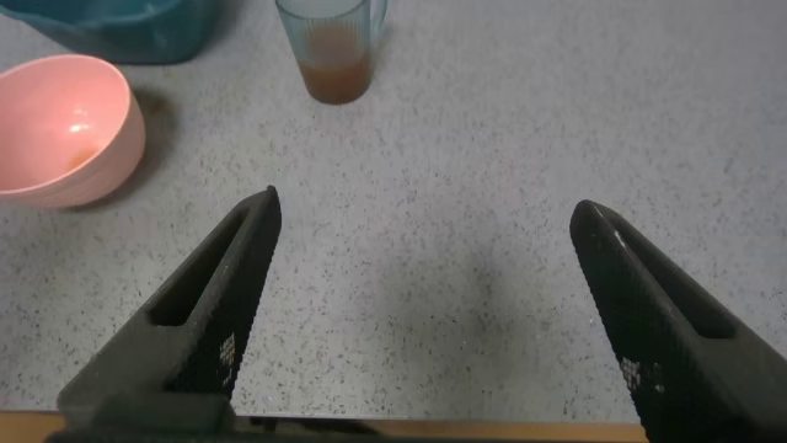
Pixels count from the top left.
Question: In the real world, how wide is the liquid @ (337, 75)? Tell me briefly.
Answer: I'd put it at 7.3cm.

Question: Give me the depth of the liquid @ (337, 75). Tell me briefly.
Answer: 38.8cm from the camera.

